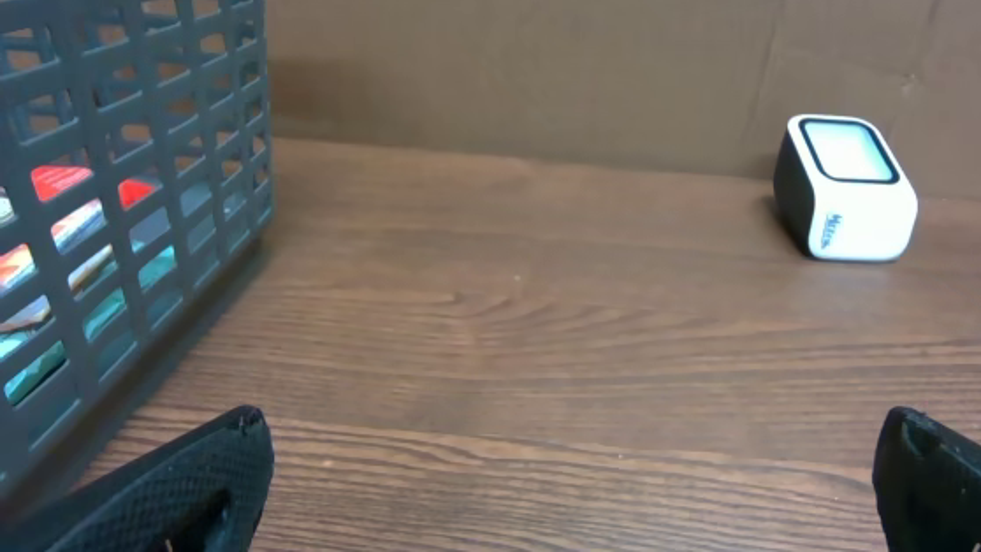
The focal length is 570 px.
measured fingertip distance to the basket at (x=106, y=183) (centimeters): 24.6
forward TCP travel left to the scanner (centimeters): 36.5
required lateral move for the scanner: right
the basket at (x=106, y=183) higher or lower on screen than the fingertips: higher
